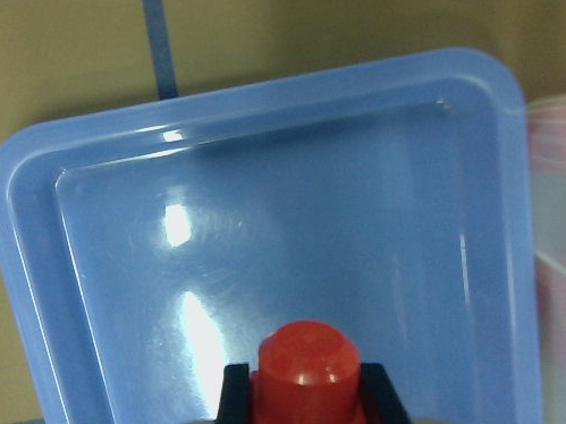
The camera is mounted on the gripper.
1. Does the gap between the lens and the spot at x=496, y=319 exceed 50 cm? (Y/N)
N
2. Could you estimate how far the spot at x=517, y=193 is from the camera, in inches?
10.3 in
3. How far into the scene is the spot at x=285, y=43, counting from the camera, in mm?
269 mm
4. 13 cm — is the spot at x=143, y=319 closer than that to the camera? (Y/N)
N
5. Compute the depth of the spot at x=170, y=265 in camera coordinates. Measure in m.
0.287 m
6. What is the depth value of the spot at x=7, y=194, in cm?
24.5 cm
